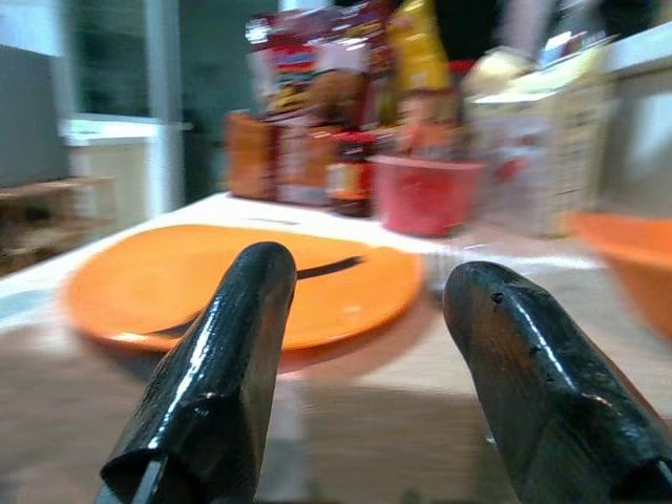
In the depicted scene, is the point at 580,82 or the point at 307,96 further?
the point at 307,96

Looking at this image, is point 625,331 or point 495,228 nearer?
point 625,331

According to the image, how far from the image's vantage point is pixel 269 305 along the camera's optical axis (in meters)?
0.078

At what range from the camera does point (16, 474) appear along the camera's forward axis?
20.9 centimetres

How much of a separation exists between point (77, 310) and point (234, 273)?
18.8 cm

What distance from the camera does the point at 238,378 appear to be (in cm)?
6.0

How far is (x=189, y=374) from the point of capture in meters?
0.059

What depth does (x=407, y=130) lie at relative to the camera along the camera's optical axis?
0.506m

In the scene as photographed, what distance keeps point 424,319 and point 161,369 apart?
0.221 meters

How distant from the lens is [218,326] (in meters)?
0.066

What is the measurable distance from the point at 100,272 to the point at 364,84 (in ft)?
1.400

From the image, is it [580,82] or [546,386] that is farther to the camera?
[580,82]

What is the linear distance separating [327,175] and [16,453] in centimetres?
47.5

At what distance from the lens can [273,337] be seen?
3.24 inches

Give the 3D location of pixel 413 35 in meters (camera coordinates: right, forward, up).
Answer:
(0.104, 0.571, 0.288)

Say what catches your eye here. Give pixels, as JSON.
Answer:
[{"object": "plate", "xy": [206, 271]}]

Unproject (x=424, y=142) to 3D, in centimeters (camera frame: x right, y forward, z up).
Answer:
(10.3, 49.3, 12.3)

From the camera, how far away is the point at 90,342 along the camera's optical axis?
0.213 m
